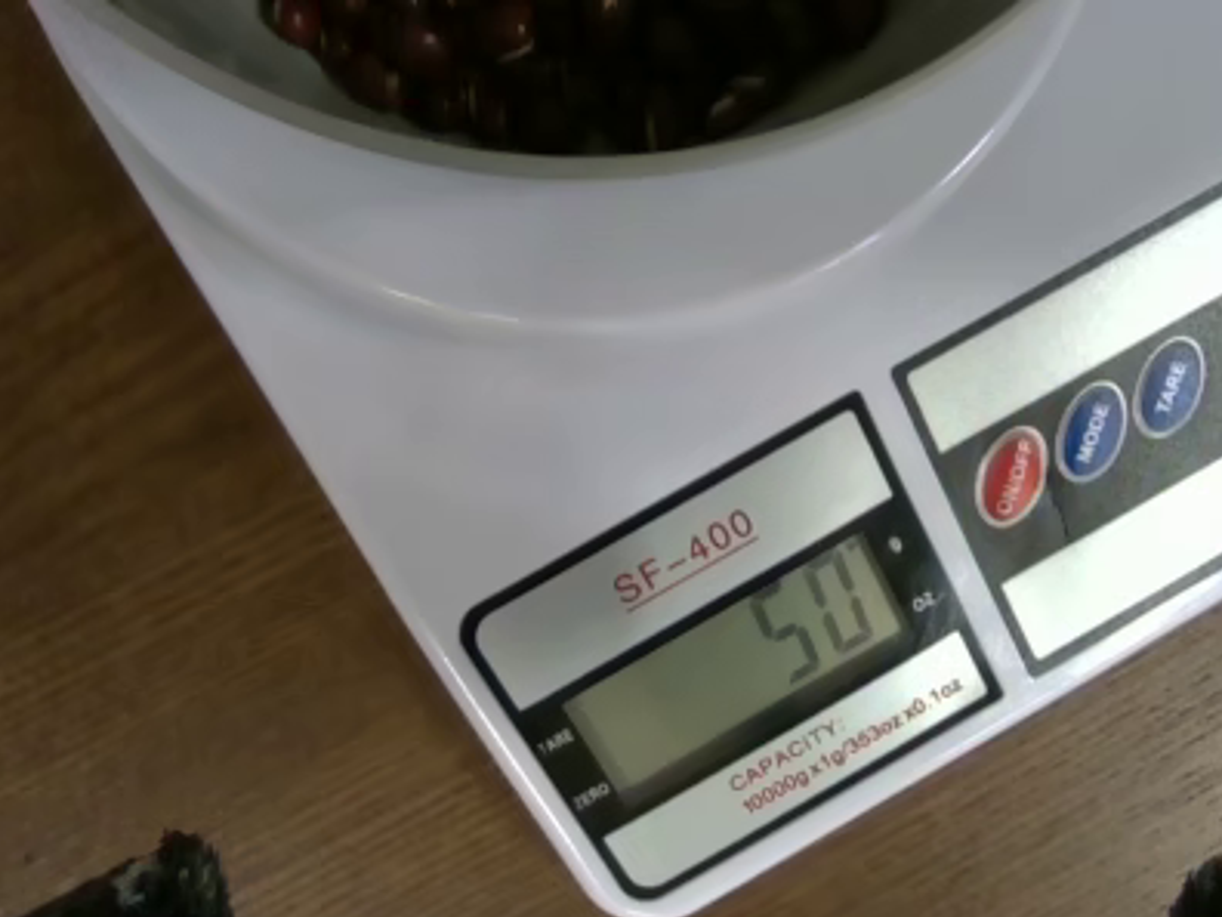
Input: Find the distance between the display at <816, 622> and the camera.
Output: 15 cm
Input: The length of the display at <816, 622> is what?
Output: 5 cm
